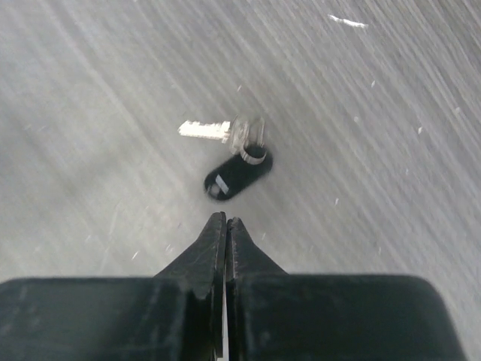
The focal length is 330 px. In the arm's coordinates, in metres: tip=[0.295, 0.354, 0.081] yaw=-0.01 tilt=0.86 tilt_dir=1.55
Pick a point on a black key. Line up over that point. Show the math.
Black key: at (237, 173)
Where the gripper would land: (226, 210)
Offset right in the picture ≈ 0.007 m
Offset up in the picture ≈ 0.024 m
Picture right, in the arm's axes = (cos(yaw), sin(yaw)) = (cos(-0.01), sin(-0.01)) = (1.000, -0.010)
Picture up, in the arm's axes = (-sin(yaw), cos(yaw)) = (0.010, 1.000)
Move = offset right × picture right + offset up × picture up = 0.007 × (1.000, -0.010) + 0.024 × (0.010, 1.000) = (0.007, 0.024) m
New position = tip + move = (0.295, 0.354) + (0.007, 0.024) = (0.302, 0.378) m
Length of the move = √(0.007² + 0.024²) = 0.025 m
Lined up before the move (within 0.02 m)? 0.025 ≥ 0.02, so no
